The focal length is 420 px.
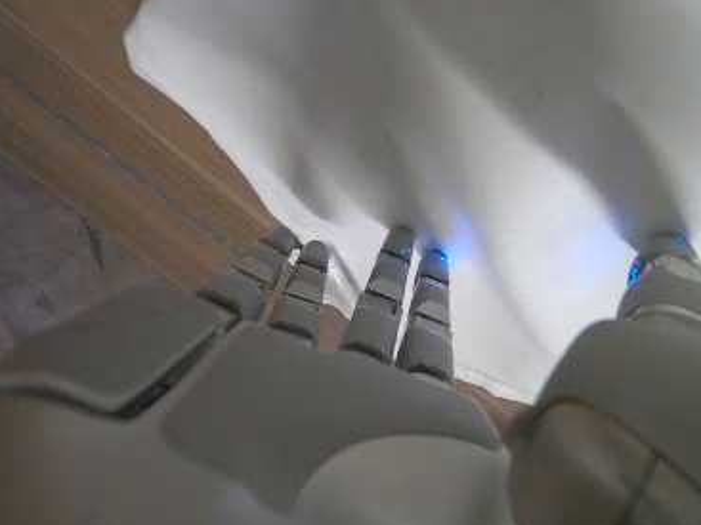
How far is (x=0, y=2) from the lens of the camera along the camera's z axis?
0.860 feet

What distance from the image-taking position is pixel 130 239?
20.36 inches

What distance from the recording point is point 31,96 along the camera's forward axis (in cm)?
34.7

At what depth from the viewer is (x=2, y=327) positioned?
50.5cm

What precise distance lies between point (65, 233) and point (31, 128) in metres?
0.177

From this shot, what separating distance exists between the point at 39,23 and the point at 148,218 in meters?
0.190

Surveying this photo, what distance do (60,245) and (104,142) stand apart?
0.278 metres

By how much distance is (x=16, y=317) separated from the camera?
511 millimetres

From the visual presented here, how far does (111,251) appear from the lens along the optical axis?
1.859ft

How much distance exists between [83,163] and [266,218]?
22.9cm

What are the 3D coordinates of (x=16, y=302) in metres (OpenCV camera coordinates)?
(-0.372, 0.041, 0.516)

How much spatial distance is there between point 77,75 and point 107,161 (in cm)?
9.5

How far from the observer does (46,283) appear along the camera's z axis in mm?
532

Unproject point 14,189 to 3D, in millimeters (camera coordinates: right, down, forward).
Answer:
(-400, -81, 548)

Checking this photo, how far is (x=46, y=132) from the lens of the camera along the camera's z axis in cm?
39.6

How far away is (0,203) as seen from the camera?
541 millimetres

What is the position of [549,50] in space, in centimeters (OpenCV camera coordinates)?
(5.4, -5.3, 10.9)

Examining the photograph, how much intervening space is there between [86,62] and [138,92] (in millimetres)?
37
